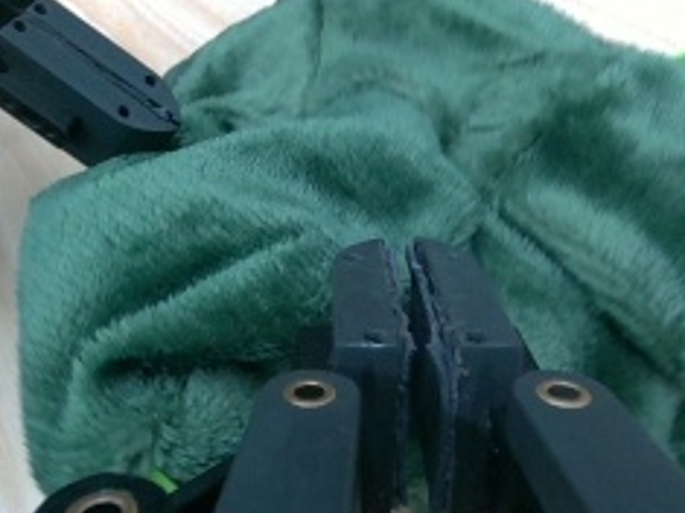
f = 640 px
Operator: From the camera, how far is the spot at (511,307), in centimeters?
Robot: About 9.9 centimeters.
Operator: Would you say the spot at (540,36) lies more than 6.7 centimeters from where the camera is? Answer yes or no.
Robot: yes
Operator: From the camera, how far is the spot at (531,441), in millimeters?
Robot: Looks like 63 millimeters.
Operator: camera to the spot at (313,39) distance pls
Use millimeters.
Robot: Around 180 millimeters.
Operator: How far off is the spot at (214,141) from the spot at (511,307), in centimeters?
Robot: They're about 5.9 centimeters apart.
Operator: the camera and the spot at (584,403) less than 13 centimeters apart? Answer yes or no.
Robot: yes
